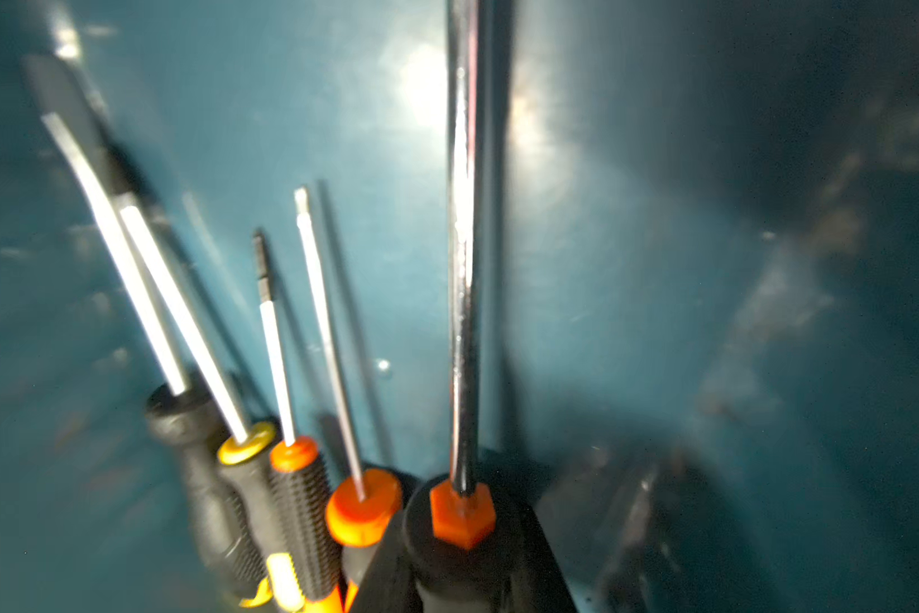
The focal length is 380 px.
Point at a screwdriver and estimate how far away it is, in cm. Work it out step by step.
Pixel: (184, 422)
Endpoints: (75, 140), (255, 605)
Apparent size = √((255 - 75)² + (605 - 140)²) = 499 px
Real size ≈ 13.8 cm
Distance = focal length · real size / apparent size = 380 · 13.8 / 499 = 10.5 cm
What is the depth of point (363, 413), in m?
0.099
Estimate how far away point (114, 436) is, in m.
0.107
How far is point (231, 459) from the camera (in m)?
0.107
